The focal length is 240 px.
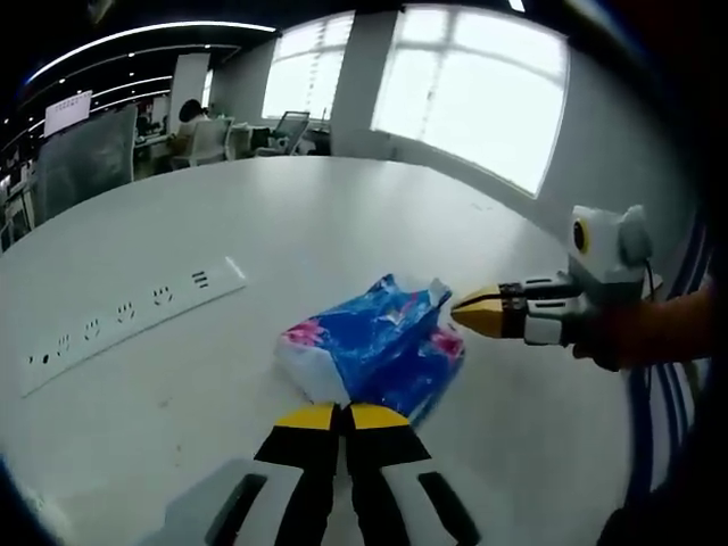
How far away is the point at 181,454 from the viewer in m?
0.092

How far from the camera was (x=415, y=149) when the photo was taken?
1810mm

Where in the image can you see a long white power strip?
(125, 307)

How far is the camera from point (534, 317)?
0.133m

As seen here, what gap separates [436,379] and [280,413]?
100 millimetres

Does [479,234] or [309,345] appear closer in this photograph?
[309,345]

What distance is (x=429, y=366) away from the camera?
0.135 meters

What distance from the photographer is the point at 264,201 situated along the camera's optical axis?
0.367 meters

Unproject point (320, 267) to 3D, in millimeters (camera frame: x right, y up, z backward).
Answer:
(-37, 20, -253)

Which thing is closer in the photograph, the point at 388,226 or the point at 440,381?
the point at 440,381

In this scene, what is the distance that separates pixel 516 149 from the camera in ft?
4.128

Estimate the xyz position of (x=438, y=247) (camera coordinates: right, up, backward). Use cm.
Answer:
(12.4, 5.9, -33.9)

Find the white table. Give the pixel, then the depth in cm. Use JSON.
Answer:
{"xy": [341, 216], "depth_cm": 35.9}

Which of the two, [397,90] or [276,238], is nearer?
[276,238]

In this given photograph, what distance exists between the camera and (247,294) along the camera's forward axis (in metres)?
0.207

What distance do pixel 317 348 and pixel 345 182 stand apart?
47.0 cm

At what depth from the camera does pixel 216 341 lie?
16.3 centimetres

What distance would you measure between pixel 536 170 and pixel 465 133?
2.076ft

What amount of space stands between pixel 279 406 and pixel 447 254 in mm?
292
